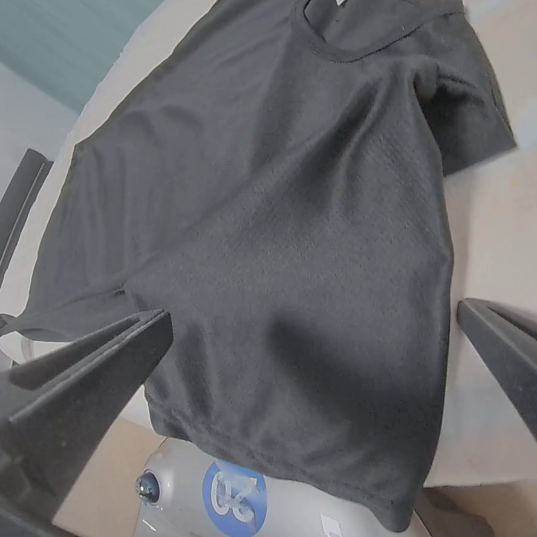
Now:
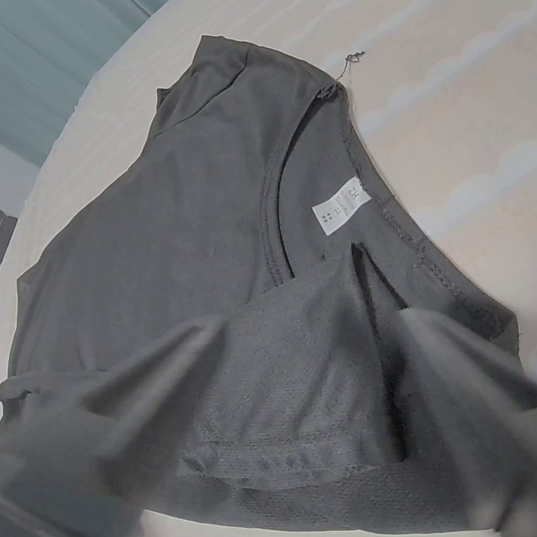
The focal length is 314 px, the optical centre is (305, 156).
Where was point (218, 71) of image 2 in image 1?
out of view
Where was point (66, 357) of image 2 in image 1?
[88, 228]
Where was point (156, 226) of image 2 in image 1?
[187, 100]
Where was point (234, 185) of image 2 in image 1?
[259, 52]
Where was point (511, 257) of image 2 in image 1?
[491, 51]
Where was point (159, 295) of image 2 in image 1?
[181, 147]
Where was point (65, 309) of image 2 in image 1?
[94, 192]
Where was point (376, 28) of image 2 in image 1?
out of view
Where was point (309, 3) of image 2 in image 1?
out of view
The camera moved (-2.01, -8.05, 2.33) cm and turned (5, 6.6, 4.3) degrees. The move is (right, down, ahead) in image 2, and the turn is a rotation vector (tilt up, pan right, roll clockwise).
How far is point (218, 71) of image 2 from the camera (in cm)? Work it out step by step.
In image 1: out of view, so can't triangulate
Depth by eye ≈ 32.3 cm
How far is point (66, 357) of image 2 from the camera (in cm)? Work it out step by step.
In image 1: (88, 228)
Lens distortion: too large to triangulate
Depth by eye ≈ 23.3 cm
